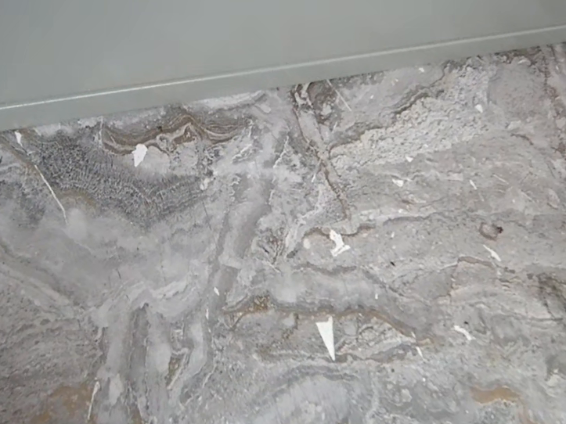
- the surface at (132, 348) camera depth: 24 centimeters.
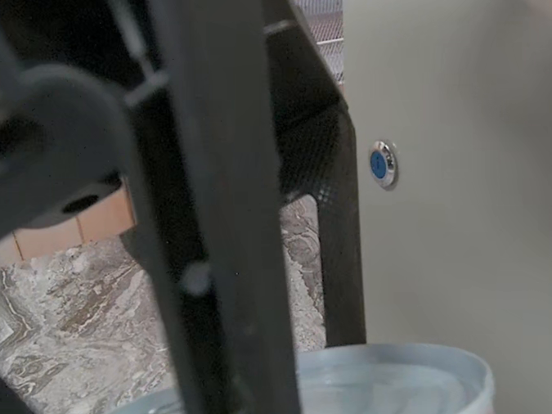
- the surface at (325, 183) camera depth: 13 centimeters.
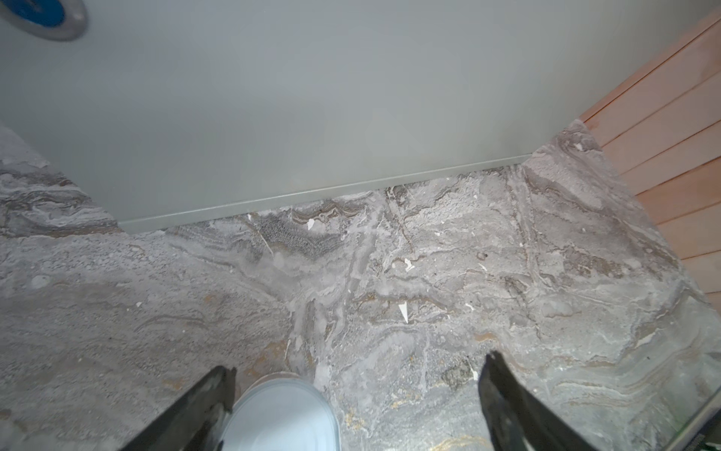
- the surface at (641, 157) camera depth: 52 centimeters.
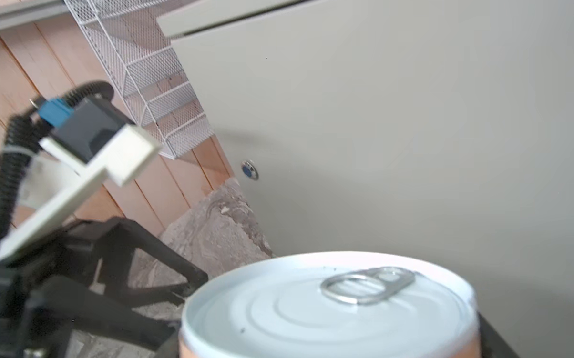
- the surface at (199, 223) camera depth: 69 centimeters.
